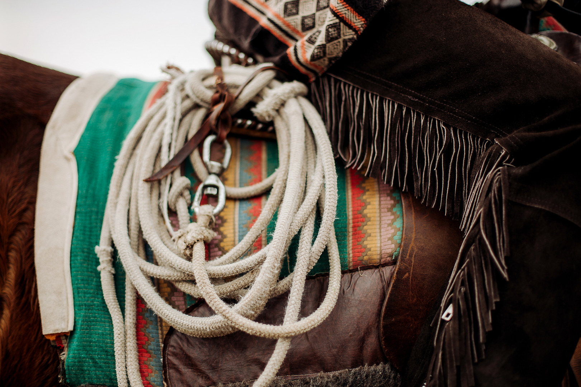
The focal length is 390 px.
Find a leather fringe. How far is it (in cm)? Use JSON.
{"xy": [401, 146], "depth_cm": 37.9}
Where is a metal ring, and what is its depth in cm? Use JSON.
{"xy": [220, 194], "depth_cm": 38.9}
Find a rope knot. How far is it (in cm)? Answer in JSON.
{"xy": [278, 99], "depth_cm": 40.6}
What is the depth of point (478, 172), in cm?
34.0
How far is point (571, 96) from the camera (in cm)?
32.6
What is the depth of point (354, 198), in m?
0.390
